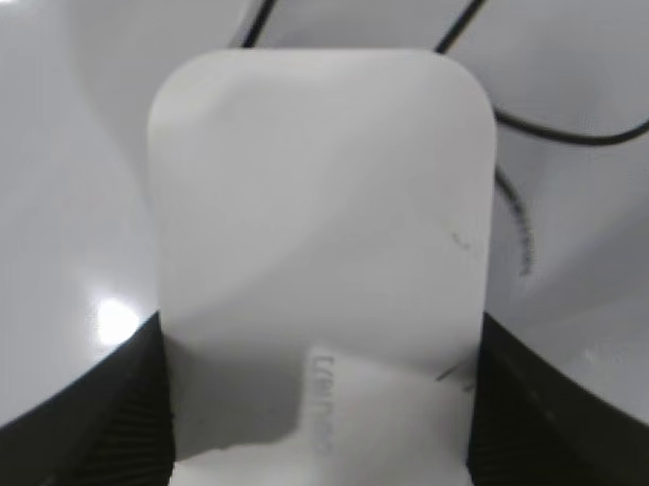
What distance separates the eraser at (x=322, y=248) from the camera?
Approx. 0.096 m.

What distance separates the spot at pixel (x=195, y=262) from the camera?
Approx. 0.098 m.

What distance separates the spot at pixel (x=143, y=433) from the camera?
Approx. 0.090 m.

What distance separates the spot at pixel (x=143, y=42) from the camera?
Approx. 0.121 m.

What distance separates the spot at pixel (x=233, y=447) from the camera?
Approx. 0.105 m.

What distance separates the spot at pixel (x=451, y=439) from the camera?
Approx. 0.104 m.

